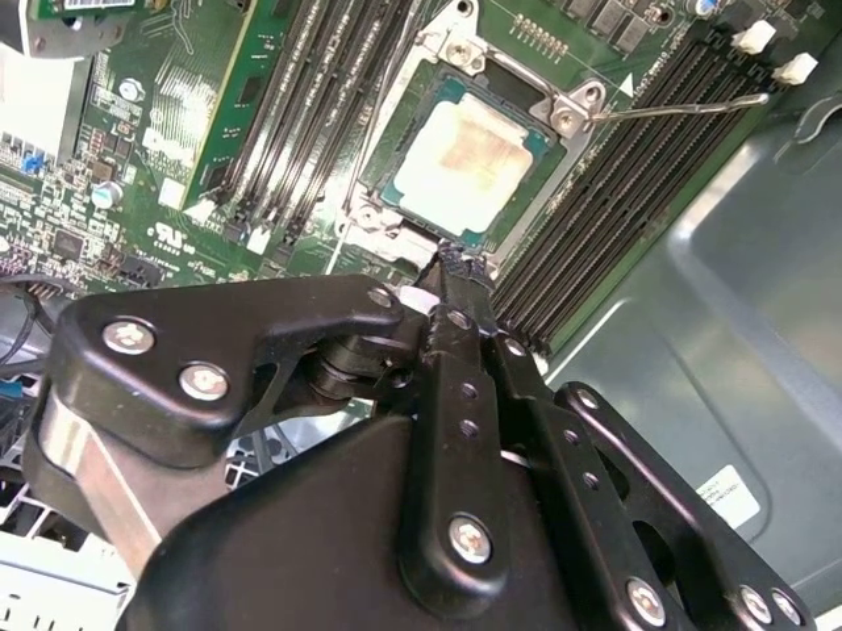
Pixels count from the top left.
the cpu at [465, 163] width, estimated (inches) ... 1.7
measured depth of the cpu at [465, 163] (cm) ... 19.8
